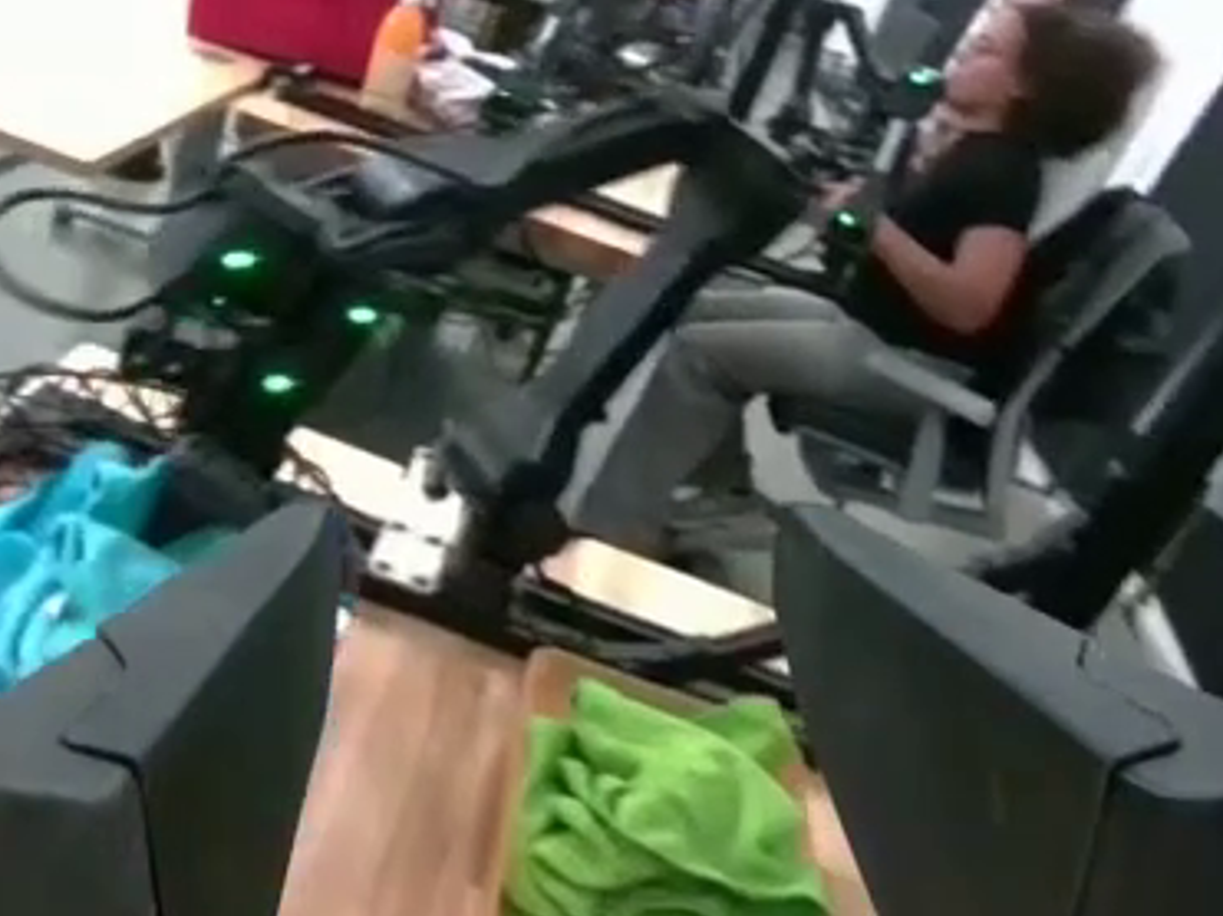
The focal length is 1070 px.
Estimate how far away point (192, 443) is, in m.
0.551
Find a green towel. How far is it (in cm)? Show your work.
Location: (657, 868)
Opposite edges: (522, 818), (802, 818)
Size in the image = 802 − 522 = 280 px
Physical size ≈ 15.7 cm
Depth = focal length × physical size / size in the image = 1070 × 15.7 / 280 = 60.0 cm
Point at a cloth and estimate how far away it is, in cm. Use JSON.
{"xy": [8, 594], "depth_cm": 59.1}
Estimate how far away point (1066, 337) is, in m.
2.122
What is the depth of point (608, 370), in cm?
73.3
